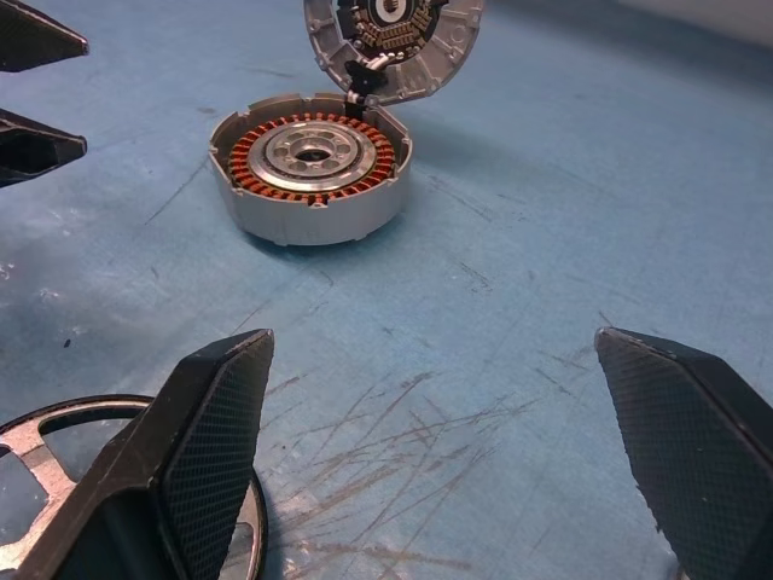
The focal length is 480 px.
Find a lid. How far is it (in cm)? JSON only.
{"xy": [390, 51], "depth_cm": 24.5}
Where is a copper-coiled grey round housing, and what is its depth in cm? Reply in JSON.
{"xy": [285, 157], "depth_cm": 22.8}
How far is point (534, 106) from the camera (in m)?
0.33
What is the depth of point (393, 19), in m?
0.24
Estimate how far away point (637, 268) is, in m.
0.23
